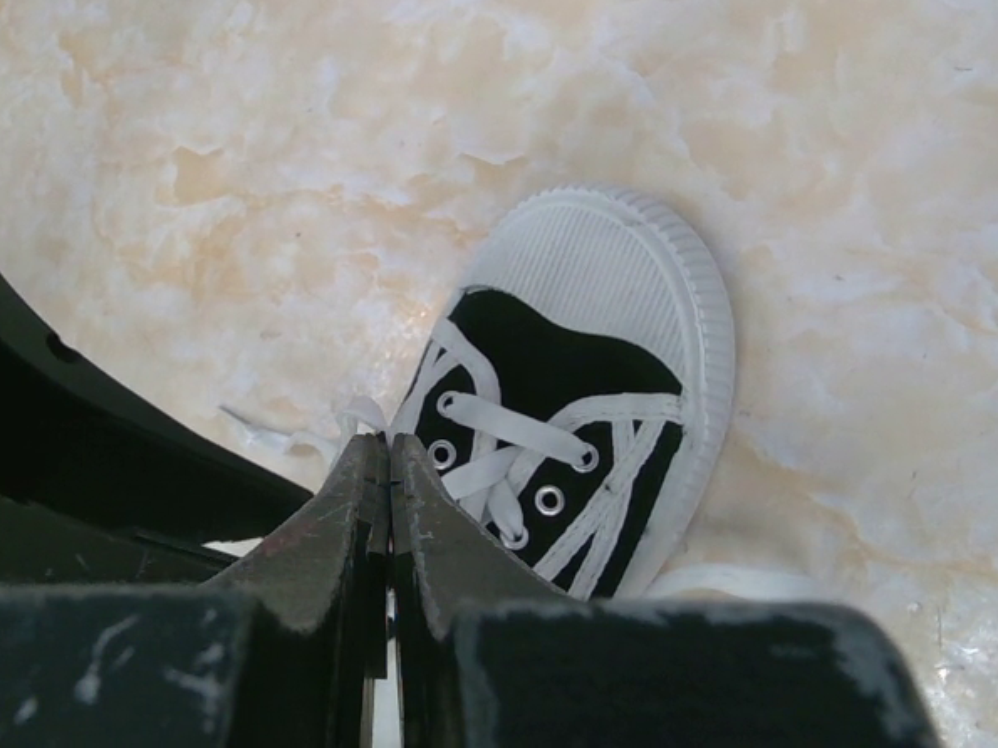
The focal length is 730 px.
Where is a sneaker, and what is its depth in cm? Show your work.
Location: (567, 403)
Edge pixels: (450, 302), (716, 457)
Apparent size = √((716 - 450)² + (457 - 302)²) = 308 px
True size ≈ 9.4 cm
Depth = focal length × true size / apparent size = 730 × 9.4 / 308 = 22.3 cm
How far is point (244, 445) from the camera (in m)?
0.313
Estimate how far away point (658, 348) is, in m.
0.208
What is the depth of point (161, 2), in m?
0.373
